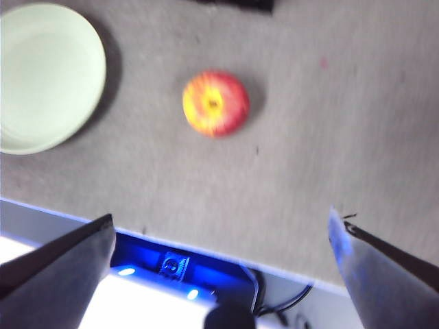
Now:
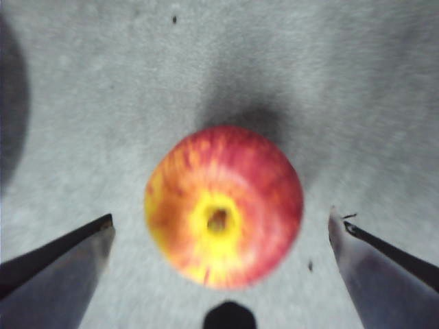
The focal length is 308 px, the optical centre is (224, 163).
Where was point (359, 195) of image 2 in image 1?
[281, 116]
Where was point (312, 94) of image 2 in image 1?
[260, 71]
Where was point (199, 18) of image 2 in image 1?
[209, 37]
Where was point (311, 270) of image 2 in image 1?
[258, 153]
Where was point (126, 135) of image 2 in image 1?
[169, 89]
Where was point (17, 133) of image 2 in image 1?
[113, 88]
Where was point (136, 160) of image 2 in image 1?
[174, 101]
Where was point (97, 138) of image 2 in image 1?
[154, 91]
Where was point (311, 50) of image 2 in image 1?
[260, 52]
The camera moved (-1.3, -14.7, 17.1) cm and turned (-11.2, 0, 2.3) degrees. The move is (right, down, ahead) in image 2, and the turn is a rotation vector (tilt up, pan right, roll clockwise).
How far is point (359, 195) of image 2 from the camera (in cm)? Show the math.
In image 1: (281, 116)
Lens distortion: small
Without the rotation = (281, 116) rotated by (11.2, 0, -2.3) degrees = (281, 49)
Disparity in y = 49 - 195 = -146 px
Pixels from centre = 49 - 163 = -114 px
Depth = (focal length * move down - pixels from centre * move ahead) / disparity = (308 * (-14.7) - (-114) * 17.1) / (-146) = (-4527.6 - (-1949.4)) / (-146) = -2578.2 / (-146) = 17.7 cm
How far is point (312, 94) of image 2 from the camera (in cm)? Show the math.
In image 1: (260, 71)
Lens distortion: small
Without the rotation = (260, 71) rotated by (11.2, 0, -2.3) degrees = (258, -1)
Disparity in y = -1 - 94 = -95 px
Pixels from centre = -1 - 163 = -164 px
Depth = (focal length * move down - pixels from centre * move ahead) / disparity = (308 * (-14.7) - (-164) * 17.1) / (-95) = (-4527.6 - (-2804.4)) / (-95) = -1723.2 / (-95) = 18.1 cm
